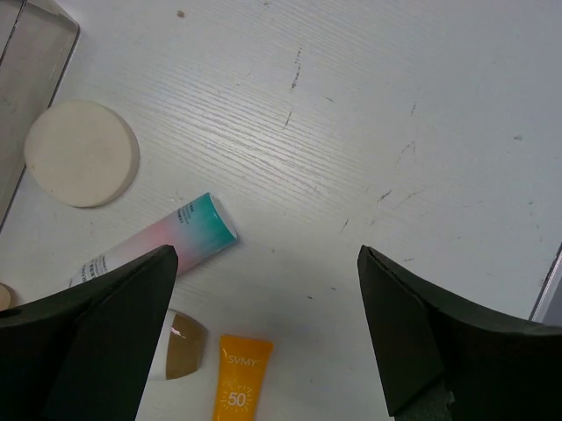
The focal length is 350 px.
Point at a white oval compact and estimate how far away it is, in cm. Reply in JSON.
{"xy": [81, 153], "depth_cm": 27.8}
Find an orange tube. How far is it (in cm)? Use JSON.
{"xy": [244, 357], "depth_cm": 28.8}
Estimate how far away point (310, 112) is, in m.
0.294
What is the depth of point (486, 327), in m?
0.065
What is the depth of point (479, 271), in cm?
30.4
